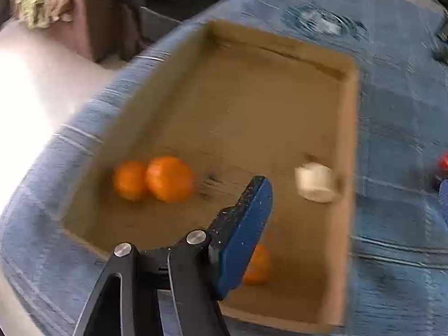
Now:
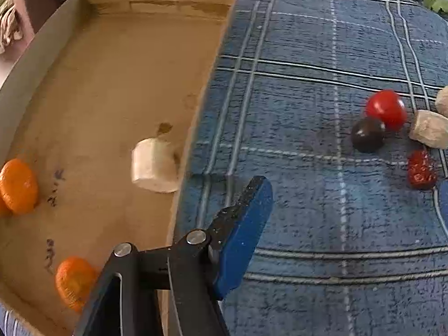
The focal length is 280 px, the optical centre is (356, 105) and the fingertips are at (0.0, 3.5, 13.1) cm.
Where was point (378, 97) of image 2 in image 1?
[447, 155]
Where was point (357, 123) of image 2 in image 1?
[433, 171]
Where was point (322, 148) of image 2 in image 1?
[413, 184]
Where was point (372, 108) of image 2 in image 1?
[444, 162]
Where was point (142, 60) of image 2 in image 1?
[280, 102]
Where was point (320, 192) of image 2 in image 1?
[413, 211]
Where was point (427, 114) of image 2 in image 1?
out of view
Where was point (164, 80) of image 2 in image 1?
[303, 122]
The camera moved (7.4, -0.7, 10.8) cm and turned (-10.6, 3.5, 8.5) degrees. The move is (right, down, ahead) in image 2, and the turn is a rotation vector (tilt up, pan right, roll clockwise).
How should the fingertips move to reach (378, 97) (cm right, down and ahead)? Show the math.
Match in image 1: (447, 155)
Lens distortion: too large to triangulate
Depth by eye ≈ 20.0 cm
Right of the camera = (x - centre x) * depth / focal length = (378 - 356) * 20.0 / 280 = 1.6 cm
Down from the camera = (y - centre y) * depth / focal length = (97 - 105) * 20.0 / 280 = -0.6 cm
From the fingertips = (right, down, depth) - fingertips = (1.6, -0.6, 20.0) - (0.0, 3.5, 13.1) = (1.6, -4.1, 6.9) cm
Between the fingers? no
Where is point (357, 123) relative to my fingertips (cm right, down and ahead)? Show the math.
Match in image 1: (433, 171)
Lens distortion: too large to triangulate
Depth by eye ≈ 19.1 cm
Right of the camera = (x - centre x) * depth / focal length = (357 - 356) * 19.1 / 280 = 0.1 cm
Down from the camera = (y - centre y) * depth / focal length = (123 - 105) * 19.1 / 280 = 1.2 cm
From the fingertips = (right, down, depth) - fingertips = (0.1, 1.2, 19.1) - (0.0, 3.5, 13.1) = (0.1, -2.3, 6.0) cm
Between the fingers? no
